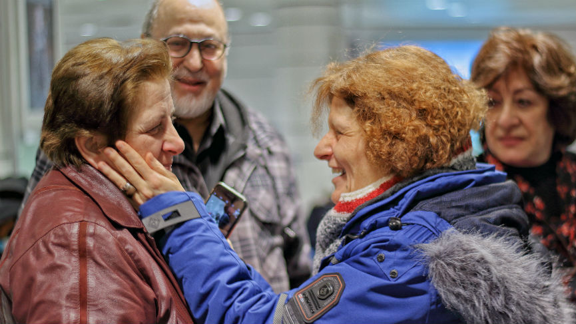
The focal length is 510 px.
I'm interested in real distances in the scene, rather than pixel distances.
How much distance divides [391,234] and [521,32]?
1.37 meters

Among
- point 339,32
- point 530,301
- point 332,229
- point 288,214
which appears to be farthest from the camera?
point 339,32

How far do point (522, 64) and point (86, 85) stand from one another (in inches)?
68.9

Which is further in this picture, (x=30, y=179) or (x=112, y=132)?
(x=30, y=179)

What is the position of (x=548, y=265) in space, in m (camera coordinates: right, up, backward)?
(0.79, -0.32, -1.56)

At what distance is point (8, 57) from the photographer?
4328mm

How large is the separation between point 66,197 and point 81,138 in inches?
6.5

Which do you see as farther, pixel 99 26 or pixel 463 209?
pixel 99 26

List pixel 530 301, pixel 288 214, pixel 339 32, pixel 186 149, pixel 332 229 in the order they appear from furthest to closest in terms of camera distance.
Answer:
pixel 339 32
pixel 288 214
pixel 186 149
pixel 332 229
pixel 530 301

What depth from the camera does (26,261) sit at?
122 centimetres

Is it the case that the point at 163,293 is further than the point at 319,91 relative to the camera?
No

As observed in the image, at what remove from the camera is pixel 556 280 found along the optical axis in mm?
1482

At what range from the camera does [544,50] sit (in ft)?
7.07

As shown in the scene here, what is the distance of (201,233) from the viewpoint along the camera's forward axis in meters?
1.48

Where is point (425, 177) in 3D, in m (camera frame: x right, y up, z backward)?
(0.41, -0.05, -1.51)

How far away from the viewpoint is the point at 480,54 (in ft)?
7.41

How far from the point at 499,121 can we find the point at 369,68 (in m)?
0.91

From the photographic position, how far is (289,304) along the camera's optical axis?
145 cm

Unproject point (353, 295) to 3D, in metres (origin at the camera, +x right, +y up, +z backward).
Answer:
(0.18, -0.36, -1.37)

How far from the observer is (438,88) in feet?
4.91

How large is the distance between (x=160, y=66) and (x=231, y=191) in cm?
54

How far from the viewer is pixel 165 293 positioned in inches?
53.0

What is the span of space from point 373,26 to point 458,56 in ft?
4.14
